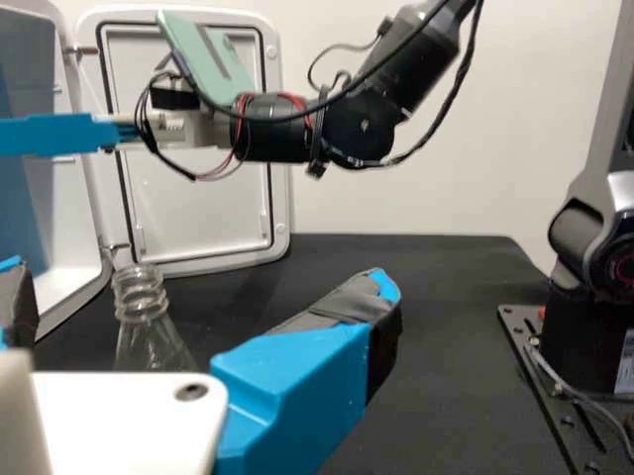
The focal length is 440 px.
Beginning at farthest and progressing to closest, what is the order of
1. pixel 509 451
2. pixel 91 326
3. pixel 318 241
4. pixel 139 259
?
pixel 318 241
pixel 139 259
pixel 91 326
pixel 509 451

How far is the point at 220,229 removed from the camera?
2.231ft

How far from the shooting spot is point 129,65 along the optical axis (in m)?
0.569

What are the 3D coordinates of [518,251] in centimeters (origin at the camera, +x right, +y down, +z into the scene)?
(33.3, 2.1, 73.4)

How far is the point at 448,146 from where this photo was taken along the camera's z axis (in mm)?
786

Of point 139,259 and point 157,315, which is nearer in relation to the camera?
point 157,315

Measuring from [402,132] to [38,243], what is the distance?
58.7 cm

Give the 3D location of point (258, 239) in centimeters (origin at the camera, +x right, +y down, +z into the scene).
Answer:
(-9.3, 0.1, 71.1)

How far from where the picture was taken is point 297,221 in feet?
2.769

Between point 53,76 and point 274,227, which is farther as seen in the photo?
point 274,227

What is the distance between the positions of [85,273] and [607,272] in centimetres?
58.0

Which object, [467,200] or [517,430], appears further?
[467,200]

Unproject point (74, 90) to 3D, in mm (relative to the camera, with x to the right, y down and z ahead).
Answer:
(-295, -182, 550)

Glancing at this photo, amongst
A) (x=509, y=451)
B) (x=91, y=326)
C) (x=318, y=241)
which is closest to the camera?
(x=509, y=451)

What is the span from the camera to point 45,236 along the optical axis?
59.5cm

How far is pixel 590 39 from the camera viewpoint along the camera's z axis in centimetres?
72.1

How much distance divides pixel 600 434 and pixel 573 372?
5.2 centimetres

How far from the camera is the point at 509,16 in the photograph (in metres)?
0.715

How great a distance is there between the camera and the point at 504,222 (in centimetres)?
82.4

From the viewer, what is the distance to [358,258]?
721 millimetres

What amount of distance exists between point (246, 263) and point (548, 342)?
439mm

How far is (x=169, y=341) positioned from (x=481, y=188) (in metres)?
0.644

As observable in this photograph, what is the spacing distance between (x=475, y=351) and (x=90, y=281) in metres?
0.474
